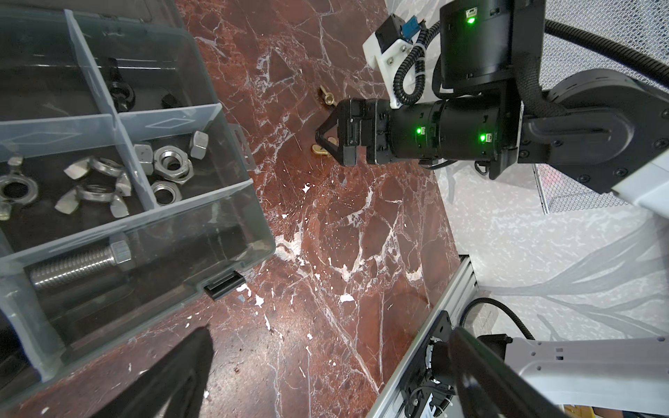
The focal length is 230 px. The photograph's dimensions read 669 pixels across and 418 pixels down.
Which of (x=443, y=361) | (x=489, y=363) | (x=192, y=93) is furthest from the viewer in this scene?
(x=443, y=361)

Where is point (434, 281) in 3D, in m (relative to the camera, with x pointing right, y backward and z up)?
(0.223, -0.516, -0.151)

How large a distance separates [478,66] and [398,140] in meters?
0.093

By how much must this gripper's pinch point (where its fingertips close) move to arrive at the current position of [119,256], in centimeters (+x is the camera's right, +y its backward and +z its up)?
(-15.2, -7.4, 1.9)

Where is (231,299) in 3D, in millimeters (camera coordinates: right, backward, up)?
(-103, -237, -87)

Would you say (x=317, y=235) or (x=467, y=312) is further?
(x=467, y=312)

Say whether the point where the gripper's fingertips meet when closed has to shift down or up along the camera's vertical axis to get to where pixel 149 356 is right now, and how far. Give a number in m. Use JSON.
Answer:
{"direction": "down", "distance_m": 0.061}

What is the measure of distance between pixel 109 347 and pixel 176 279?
2.68 inches

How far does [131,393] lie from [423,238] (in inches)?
20.06

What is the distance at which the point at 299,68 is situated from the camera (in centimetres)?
34.5

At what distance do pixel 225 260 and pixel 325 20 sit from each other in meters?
0.394

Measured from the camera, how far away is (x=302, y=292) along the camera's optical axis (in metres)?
0.293

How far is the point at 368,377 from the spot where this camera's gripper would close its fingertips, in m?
0.311

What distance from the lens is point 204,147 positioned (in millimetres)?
215

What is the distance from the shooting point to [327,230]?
0.335 meters

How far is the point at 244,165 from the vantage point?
215 millimetres

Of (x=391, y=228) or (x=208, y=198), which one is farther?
(x=391, y=228)

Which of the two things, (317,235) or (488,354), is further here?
(317,235)

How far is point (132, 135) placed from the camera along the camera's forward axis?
183 mm

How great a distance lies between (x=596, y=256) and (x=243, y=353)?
2.254 ft

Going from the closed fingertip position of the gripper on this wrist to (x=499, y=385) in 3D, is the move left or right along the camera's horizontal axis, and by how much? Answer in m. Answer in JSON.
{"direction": "right", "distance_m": 0.049}

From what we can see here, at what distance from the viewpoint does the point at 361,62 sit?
454mm

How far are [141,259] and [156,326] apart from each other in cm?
5.4

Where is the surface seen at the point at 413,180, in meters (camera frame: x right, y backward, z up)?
(0.176, -0.518, 0.055)

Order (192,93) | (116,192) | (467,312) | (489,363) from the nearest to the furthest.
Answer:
1. (489,363)
2. (116,192)
3. (192,93)
4. (467,312)

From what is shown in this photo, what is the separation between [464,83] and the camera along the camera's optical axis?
19.6 cm

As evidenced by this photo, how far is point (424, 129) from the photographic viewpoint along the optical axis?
237 mm
